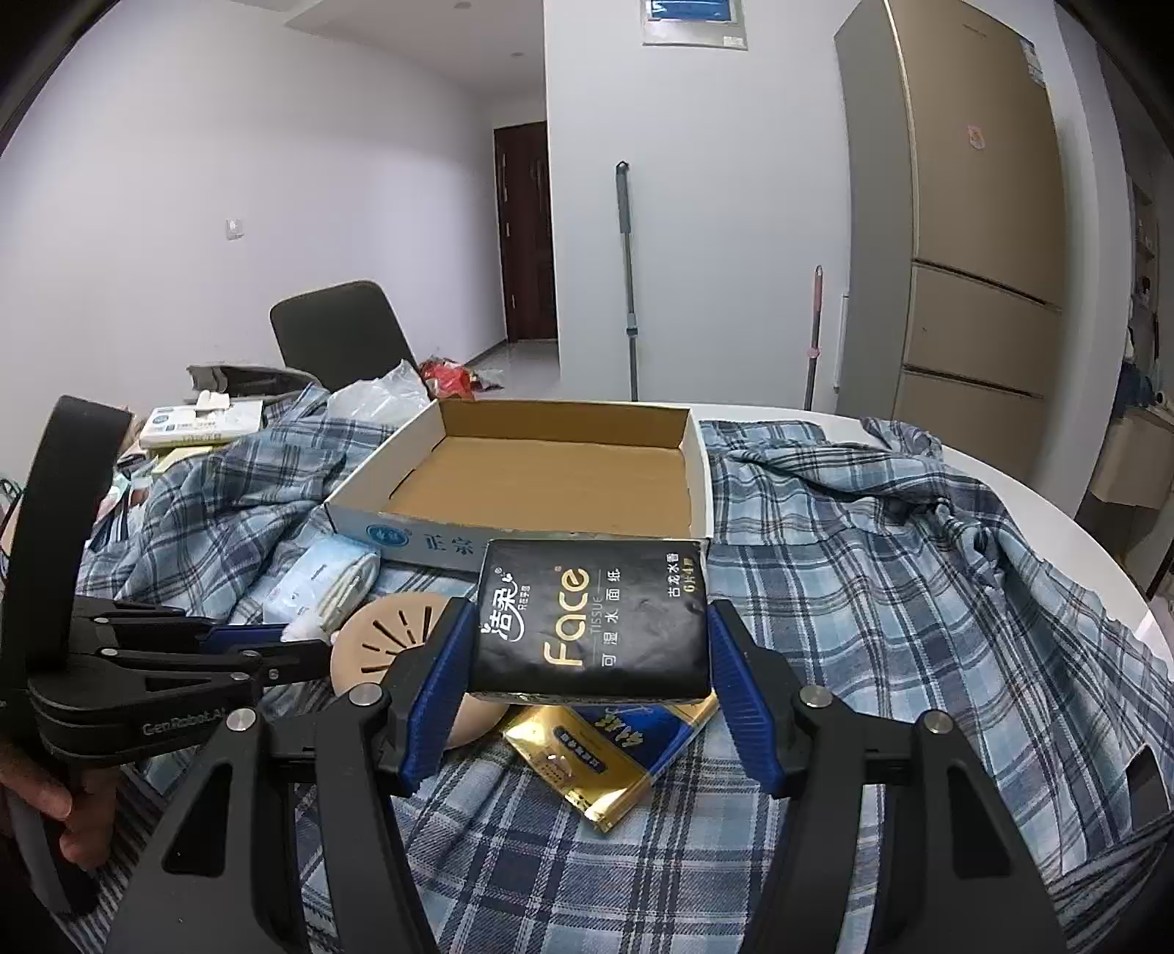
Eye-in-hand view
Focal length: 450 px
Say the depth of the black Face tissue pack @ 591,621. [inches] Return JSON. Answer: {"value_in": 4.4}
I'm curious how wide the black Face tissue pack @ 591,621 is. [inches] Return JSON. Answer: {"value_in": 2.3}
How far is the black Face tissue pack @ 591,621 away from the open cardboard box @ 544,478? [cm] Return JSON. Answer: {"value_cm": 25.5}
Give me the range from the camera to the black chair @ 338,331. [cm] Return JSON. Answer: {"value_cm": 89.4}
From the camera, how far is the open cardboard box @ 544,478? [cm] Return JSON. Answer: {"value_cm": 36.2}
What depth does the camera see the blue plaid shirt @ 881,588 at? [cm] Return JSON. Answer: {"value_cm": 23.3}
